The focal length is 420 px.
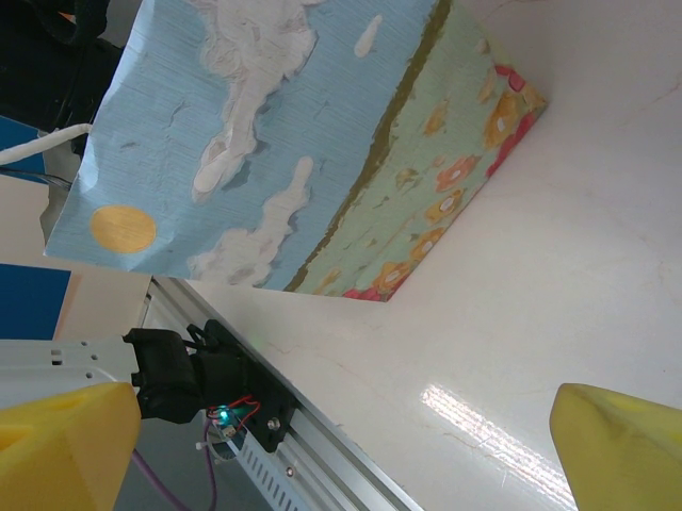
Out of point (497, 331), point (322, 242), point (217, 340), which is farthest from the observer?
point (217, 340)

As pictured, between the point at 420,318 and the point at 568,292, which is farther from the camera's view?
the point at 420,318

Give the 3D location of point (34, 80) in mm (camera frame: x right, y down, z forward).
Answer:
(-140, -81, 191)

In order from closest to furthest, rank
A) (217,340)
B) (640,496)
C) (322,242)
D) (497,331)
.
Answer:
1. (640,496)
2. (322,242)
3. (497,331)
4. (217,340)

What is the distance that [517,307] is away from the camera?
30.8cm

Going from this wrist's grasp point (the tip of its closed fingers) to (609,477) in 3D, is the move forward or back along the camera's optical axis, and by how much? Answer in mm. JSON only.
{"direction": "back", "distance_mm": 18}

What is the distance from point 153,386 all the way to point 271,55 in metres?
0.328

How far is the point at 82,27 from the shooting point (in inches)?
7.39

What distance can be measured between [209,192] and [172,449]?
534 mm

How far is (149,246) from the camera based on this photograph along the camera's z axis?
217 mm

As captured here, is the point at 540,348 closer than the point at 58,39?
No

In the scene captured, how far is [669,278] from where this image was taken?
0.249m

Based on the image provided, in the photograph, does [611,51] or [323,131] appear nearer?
[323,131]

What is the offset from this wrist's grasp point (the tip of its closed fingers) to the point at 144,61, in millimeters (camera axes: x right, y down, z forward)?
(-76, -108, 66)

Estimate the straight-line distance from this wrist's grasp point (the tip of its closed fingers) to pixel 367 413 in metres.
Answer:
0.313

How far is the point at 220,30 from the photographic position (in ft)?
0.537

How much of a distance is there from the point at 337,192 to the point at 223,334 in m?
0.366

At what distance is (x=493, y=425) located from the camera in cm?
30.6

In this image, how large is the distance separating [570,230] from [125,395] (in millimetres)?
293

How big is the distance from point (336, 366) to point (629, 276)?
0.262m

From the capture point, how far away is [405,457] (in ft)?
1.152

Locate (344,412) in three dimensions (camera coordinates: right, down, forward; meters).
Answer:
(0.006, 0.151, 0.402)

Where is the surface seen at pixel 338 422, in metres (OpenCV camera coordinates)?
(0.000, 0.162, 0.406)

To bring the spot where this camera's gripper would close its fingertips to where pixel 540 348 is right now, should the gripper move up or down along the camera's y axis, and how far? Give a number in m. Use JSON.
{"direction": "down", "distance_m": 0.032}

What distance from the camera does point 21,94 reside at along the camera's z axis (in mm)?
192

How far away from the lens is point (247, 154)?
0.661 feet

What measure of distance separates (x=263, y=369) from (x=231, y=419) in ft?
0.239
